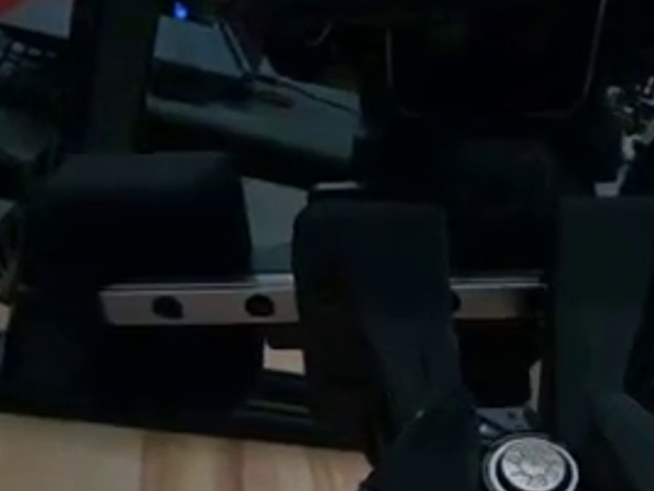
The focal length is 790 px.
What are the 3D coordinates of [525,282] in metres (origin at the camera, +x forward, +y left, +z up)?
(0.168, -0.043, -0.008)

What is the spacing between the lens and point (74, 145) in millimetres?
502

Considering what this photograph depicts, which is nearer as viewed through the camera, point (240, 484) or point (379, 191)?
point (379, 191)

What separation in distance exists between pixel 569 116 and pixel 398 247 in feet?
0.179

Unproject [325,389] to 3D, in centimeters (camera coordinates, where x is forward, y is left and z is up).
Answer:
(16.6, 0.0, -3.0)

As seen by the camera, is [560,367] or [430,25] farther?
[430,25]

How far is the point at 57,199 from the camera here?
16.6 centimetres

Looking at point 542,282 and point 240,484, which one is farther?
point 240,484

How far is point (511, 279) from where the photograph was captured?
0.169 m

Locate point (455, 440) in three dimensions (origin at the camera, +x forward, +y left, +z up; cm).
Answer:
(8.5, -1.4, -2.1)

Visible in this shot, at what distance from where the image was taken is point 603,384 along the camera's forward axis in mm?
131

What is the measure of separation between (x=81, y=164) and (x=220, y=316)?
4.2cm

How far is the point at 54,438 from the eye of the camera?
1.750 ft

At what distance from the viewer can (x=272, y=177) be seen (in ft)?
2.829

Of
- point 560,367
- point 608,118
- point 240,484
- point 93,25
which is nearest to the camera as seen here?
point 560,367

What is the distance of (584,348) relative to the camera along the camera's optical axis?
0.136 meters

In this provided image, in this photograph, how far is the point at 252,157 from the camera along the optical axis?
852 millimetres

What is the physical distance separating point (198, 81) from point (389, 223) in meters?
0.798

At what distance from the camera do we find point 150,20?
19.09 inches

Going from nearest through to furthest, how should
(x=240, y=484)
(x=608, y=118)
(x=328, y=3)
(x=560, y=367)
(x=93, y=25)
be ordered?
(x=560, y=367), (x=328, y=3), (x=608, y=118), (x=93, y=25), (x=240, y=484)

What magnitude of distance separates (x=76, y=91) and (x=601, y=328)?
416mm

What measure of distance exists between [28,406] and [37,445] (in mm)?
33

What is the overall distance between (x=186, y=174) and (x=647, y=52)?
0.333 ft
